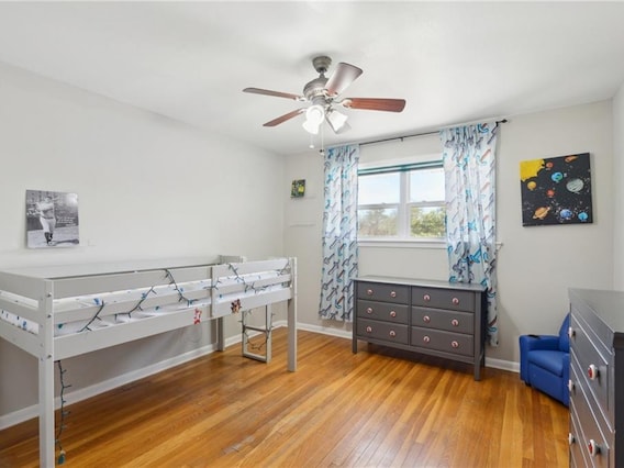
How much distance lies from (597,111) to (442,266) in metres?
1.84

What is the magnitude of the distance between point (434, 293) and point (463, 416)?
108 cm

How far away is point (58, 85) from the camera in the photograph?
237cm

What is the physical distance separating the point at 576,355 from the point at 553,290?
6.18ft

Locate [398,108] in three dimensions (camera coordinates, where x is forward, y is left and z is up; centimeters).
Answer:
(206, -53, 78)

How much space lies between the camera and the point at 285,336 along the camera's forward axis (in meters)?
4.11

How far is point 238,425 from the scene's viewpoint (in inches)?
85.3

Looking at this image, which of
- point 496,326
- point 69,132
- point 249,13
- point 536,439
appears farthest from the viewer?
point 496,326

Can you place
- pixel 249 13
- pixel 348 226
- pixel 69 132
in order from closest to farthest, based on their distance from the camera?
pixel 249 13 < pixel 69 132 < pixel 348 226

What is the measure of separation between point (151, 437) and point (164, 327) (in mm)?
657

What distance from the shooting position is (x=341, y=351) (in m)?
3.61

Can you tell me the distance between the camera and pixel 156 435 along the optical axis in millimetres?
2053

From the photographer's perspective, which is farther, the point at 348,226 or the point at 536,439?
the point at 348,226

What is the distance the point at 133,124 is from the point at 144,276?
5.02 ft

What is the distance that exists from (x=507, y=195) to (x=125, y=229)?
3469mm

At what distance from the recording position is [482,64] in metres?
2.17

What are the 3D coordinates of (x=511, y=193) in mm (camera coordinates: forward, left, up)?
(3130, -1874, 378)

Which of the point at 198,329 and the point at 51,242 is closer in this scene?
the point at 51,242

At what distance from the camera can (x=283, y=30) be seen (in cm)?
180

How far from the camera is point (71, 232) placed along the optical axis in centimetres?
244

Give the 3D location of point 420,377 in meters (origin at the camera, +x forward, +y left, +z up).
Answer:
(2.94, -0.96, -1.27)

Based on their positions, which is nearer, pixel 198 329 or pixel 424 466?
pixel 424 466

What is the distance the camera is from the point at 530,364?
269cm
